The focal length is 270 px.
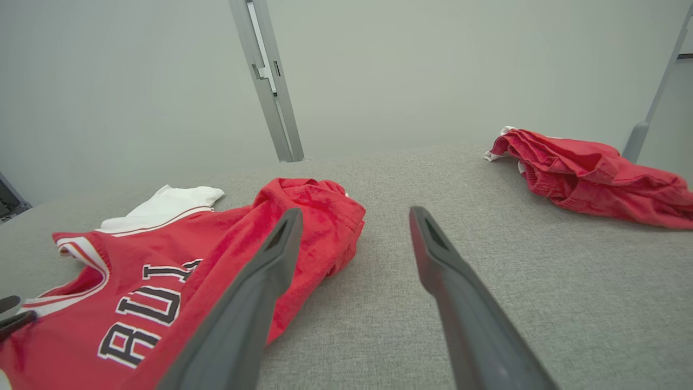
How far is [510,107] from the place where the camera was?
674mm

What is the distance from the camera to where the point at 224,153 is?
773 millimetres

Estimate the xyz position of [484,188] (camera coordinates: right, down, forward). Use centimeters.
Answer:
(16.0, -0.6, 30.5)

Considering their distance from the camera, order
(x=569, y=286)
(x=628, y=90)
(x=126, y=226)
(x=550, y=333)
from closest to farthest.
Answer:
(x=550, y=333)
(x=569, y=286)
(x=126, y=226)
(x=628, y=90)

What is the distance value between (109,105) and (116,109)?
1.9 centimetres

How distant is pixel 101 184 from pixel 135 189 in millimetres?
585

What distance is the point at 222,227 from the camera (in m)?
0.27

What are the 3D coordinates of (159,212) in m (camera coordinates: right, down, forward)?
(-0.244, 0.023, 0.347)

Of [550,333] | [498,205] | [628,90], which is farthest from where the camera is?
[628,90]

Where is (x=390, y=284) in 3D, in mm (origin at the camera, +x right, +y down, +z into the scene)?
(37, 72, 214)

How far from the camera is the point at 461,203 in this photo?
287 mm

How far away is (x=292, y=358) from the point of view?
180mm

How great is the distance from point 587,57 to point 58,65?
131.9cm

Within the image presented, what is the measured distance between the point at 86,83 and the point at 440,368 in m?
0.99

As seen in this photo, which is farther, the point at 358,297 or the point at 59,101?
the point at 59,101

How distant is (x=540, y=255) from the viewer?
0.718 feet

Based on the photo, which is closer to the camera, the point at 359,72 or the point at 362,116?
the point at 359,72

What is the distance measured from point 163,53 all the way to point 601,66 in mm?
1060

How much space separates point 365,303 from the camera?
20.5cm

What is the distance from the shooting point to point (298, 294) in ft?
0.57

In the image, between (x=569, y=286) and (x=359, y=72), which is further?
(x=359, y=72)

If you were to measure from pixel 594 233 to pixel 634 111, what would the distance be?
0.73m

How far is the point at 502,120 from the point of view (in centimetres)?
69.3
